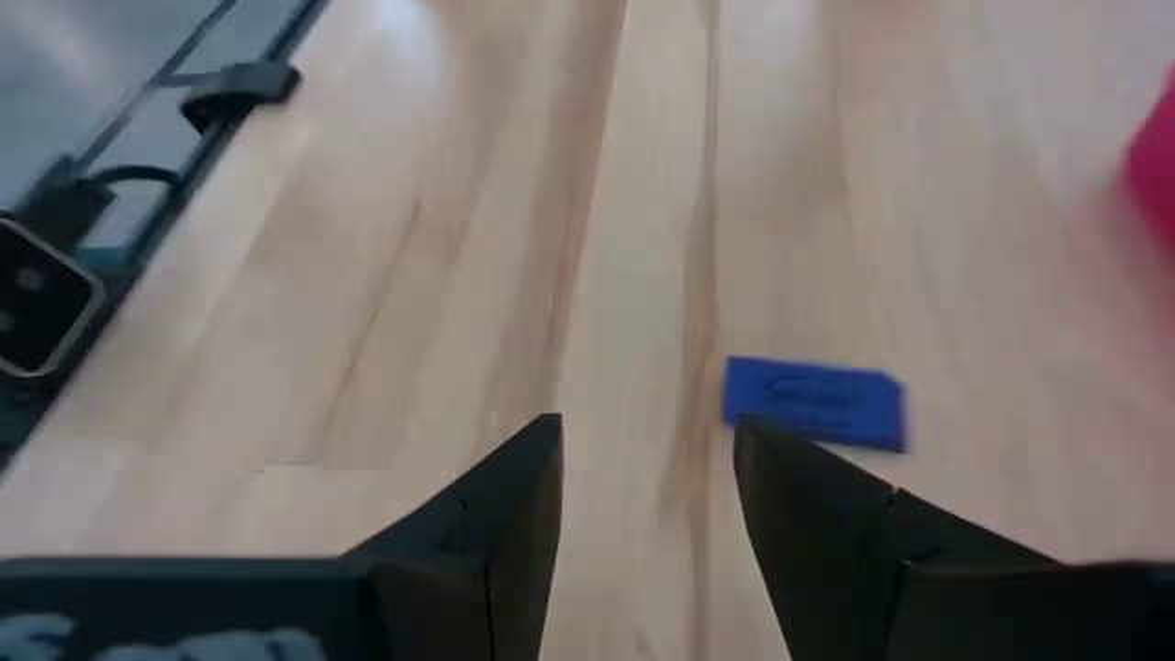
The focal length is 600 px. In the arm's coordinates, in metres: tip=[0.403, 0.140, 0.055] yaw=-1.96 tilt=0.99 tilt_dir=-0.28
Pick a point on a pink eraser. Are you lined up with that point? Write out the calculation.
Pink eraser: at (1144, 166)
Spot straight below the gripper: (668, 534)
Offset right in the picture ≈ 0.158 m
Offset up in the picture ≈ 0.103 m
Picture right, in the arm's axes = (cos(yaw), sin(yaw)) = (cos(-1.96), sin(-1.96)) = (-0.379, -0.925)
Picture up, in the arm's axes = (-sin(yaw), cos(yaw)) = (0.925, -0.379)
Move = offset right · picture right + offset up · picture up = 0.158 · (-0.379, -0.925) + 0.103 · (0.925, -0.379) = (0.035, -0.185) m
Target = tip + move = (0.403, 0.140) + (0.035, -0.185) = (0.438, -0.045) m
Length of the move = √(0.035² + (-0.185)²) = 0.188 m
Lined up (within 0.02 m)? 0.188 ≥ 0.02, so no
